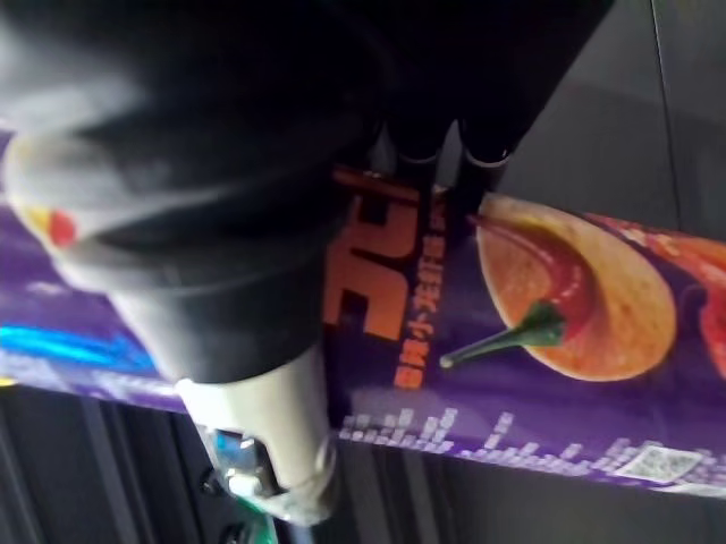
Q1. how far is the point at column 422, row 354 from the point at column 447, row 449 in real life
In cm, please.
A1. 2.7 cm.

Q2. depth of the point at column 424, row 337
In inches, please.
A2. 3.1 in.

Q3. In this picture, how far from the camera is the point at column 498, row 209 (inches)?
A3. 3.3 in.

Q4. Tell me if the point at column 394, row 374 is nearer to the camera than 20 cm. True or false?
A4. True.

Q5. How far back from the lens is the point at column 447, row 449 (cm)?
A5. 8.5 cm.

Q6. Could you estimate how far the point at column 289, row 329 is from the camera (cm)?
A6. 6.4 cm.

